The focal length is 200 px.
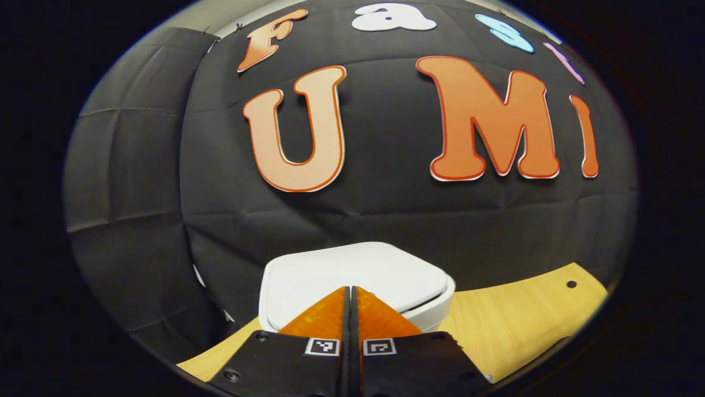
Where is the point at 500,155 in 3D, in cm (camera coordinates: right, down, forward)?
(30.5, -9.9, 30.3)

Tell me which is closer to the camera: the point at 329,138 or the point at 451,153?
the point at 451,153

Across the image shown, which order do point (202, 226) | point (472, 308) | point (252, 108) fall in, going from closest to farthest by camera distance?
point (472, 308) < point (252, 108) < point (202, 226)

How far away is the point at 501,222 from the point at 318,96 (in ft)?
1.769

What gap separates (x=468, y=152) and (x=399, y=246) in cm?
28.2

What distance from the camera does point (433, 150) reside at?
34.7 centimetres

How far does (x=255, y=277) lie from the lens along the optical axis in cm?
59.2

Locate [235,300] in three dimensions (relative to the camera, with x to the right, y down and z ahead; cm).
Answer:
(-49.7, 49.9, 60.1)

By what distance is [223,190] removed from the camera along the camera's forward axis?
508mm

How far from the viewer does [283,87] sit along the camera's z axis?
0.418 meters

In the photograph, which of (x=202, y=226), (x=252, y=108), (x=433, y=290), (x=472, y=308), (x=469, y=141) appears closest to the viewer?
(x=433, y=290)

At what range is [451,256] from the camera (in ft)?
1.343

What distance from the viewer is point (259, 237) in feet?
1.744

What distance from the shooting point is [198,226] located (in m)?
0.525

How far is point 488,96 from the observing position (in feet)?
0.900

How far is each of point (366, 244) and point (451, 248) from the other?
0.744 feet

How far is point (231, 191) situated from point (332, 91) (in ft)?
1.420

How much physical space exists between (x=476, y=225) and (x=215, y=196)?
0.741 m

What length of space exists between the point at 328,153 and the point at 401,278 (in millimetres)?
327

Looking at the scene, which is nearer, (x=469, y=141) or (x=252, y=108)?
(x=469, y=141)

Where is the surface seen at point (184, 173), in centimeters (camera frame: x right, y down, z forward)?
(-61.8, -10.6, 50.3)

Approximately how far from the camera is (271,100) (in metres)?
0.431

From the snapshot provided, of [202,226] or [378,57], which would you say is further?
[202,226]
